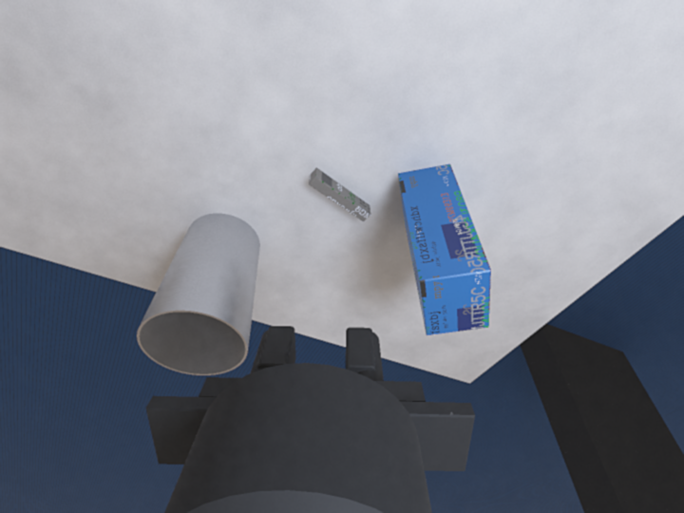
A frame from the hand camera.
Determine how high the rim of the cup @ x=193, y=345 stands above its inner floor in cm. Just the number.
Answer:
12
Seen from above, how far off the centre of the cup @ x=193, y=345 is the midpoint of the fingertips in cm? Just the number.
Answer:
16
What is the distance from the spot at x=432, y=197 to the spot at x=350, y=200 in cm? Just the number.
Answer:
7
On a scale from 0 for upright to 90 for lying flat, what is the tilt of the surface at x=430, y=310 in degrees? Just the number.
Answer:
90
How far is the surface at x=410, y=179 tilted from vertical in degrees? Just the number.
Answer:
0
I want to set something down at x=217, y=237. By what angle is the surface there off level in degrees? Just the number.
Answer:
87
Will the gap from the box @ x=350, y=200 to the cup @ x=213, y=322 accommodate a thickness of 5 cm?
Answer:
yes
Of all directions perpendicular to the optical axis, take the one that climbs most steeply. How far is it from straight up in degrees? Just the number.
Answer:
48
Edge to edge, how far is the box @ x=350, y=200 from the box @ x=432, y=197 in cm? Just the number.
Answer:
3
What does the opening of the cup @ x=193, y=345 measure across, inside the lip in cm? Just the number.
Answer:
8
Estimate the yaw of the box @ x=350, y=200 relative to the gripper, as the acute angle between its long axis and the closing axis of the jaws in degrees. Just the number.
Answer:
40
